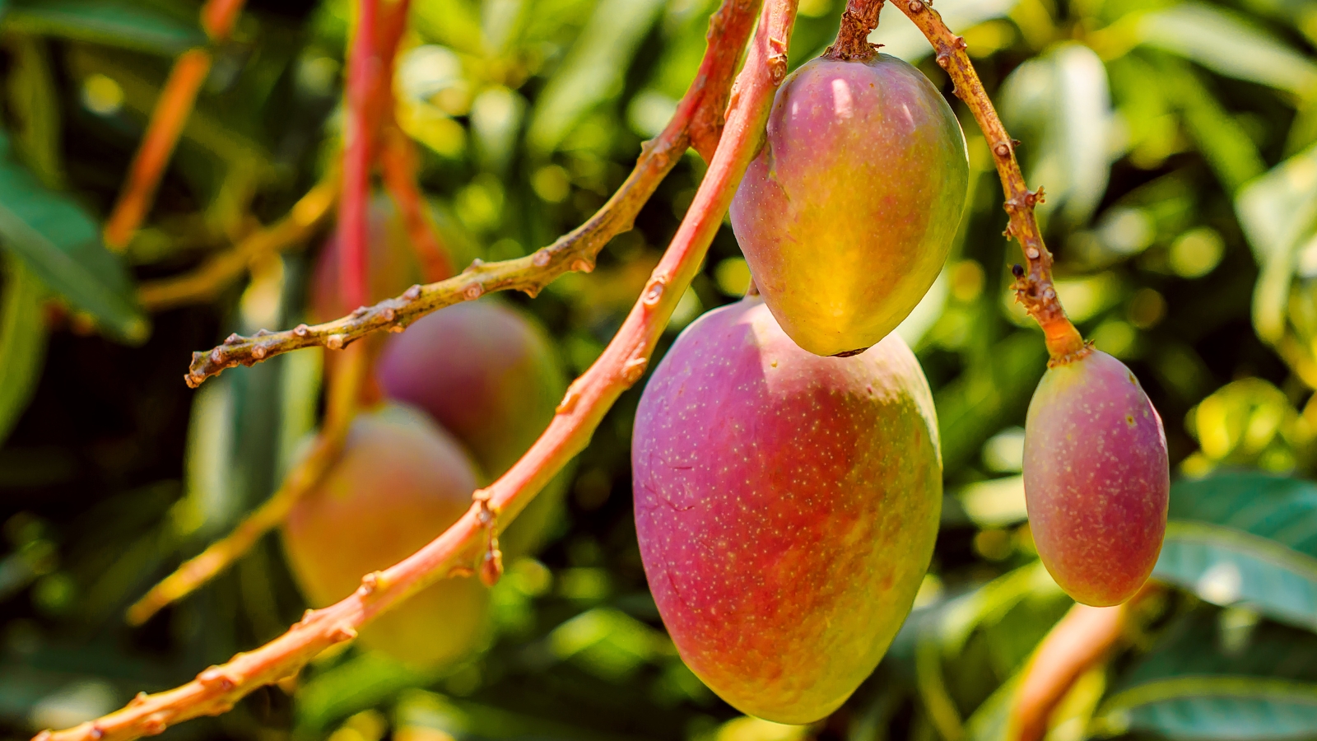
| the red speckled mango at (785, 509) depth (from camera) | 44.7 centimeters |
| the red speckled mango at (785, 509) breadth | 8.1 centimeters |
